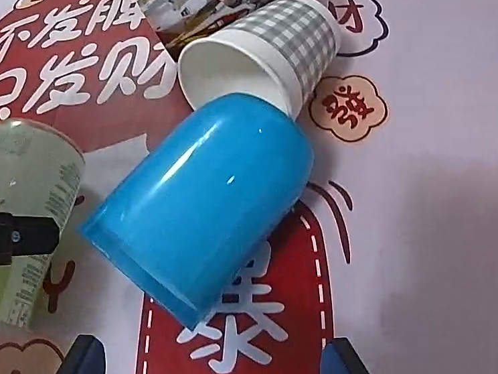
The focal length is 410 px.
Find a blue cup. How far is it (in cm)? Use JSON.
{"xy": [191, 215], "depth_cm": 16.4}
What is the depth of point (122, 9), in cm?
33.9
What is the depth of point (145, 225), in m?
0.16
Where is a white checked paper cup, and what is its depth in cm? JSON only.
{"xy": [276, 51], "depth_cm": 18.5}
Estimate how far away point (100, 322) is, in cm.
21.5
